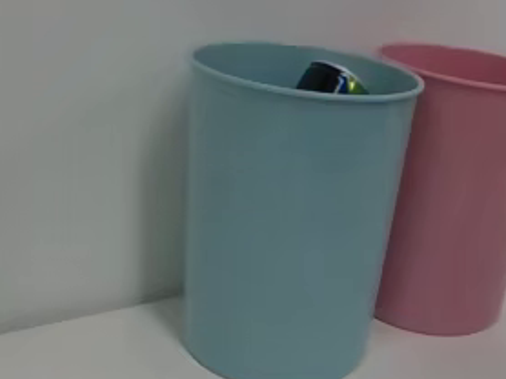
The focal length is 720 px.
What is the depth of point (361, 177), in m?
0.46
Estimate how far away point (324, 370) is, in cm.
51.0
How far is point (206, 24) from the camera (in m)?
0.54
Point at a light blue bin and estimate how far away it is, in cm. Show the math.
Location: (288, 223)
Edges: (187, 207), (389, 227)
Size in pixels = sqrt((389 - 187)**2 + (227 - 207)**2) = 203 px
Real size ~ 13.7 cm
Depth = focal length * real size / size in pixels = 720 * 13.7 / 203 = 48.6 cm
